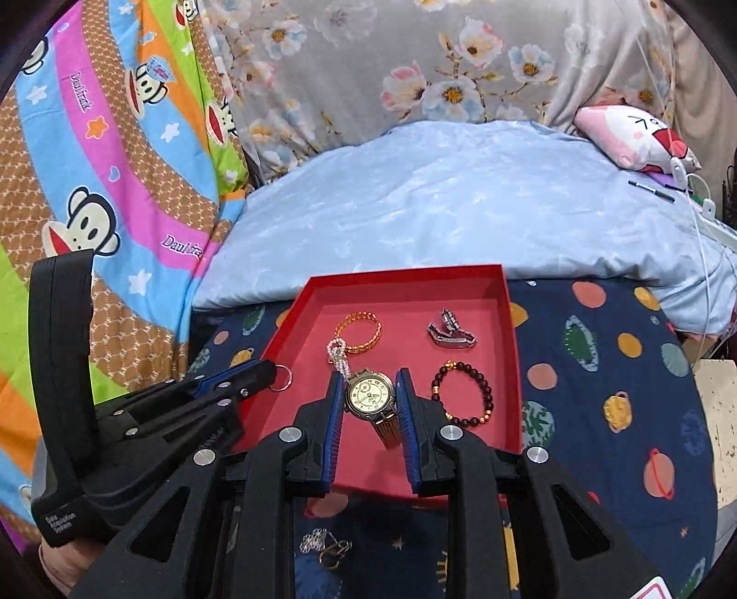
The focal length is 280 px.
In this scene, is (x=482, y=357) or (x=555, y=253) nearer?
(x=482, y=357)

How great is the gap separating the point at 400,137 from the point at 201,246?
0.745 metres

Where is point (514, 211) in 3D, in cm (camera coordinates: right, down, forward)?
(23.2, -15.9, 39.9)

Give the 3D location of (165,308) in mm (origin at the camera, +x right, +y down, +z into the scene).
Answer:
(-381, -3, 431)

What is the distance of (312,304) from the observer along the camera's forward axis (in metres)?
0.368

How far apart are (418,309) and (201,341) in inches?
15.07

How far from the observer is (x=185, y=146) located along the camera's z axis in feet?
1.907

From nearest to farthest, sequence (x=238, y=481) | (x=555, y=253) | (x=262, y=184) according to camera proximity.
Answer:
1. (x=238, y=481)
2. (x=555, y=253)
3. (x=262, y=184)

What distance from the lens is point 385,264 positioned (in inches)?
14.66

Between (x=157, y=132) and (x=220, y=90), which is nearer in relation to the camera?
(x=157, y=132)

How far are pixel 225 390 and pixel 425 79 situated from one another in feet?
3.429

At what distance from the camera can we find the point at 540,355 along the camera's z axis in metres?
0.244

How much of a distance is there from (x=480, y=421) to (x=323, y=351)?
0.193 meters

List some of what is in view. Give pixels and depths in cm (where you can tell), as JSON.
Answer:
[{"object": "bead bracelet", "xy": [463, 392]}, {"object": "gold watch", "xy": [371, 396], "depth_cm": 11.8}]

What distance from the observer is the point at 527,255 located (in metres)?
0.312

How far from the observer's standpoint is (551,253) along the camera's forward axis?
30.2cm

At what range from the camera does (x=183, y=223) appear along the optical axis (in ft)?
1.824

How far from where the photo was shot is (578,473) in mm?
151
